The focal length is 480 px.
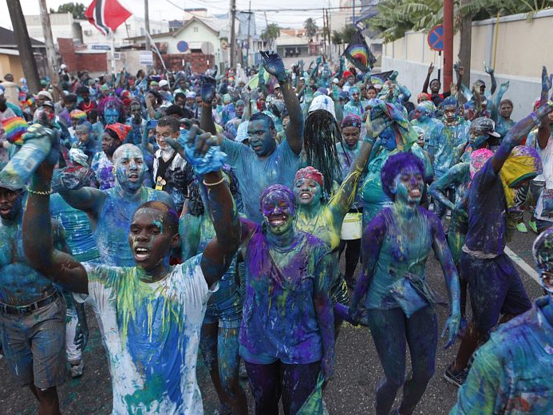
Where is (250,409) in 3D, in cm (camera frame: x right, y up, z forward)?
(-21, -163, 385)

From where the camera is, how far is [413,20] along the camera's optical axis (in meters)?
25.2

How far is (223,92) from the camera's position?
56.0 feet

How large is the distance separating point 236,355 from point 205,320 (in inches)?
13.9

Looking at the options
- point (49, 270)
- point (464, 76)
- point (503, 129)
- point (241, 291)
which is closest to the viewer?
point (49, 270)

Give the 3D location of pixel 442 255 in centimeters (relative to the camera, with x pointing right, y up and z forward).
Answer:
(109, -32, 317)

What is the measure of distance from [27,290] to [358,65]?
14908mm

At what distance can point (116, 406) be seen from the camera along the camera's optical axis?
228 centimetres

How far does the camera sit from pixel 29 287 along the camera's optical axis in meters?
3.29

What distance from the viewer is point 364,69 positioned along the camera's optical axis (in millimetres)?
16622

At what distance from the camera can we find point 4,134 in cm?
768

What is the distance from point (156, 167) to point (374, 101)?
8.80ft

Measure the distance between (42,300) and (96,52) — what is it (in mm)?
44942

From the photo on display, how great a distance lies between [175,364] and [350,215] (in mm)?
3132

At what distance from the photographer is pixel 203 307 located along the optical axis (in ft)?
7.74

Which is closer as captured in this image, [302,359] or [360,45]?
[302,359]

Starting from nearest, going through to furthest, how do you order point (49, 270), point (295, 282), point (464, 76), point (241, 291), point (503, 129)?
point (49, 270), point (295, 282), point (241, 291), point (503, 129), point (464, 76)

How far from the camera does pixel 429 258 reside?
6.72 meters

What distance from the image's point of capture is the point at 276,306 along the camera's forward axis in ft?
9.21

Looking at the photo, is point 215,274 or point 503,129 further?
point 503,129

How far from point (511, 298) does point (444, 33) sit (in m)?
13.1

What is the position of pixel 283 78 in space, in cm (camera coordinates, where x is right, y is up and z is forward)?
(6, 109, 407)

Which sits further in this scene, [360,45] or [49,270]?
[360,45]
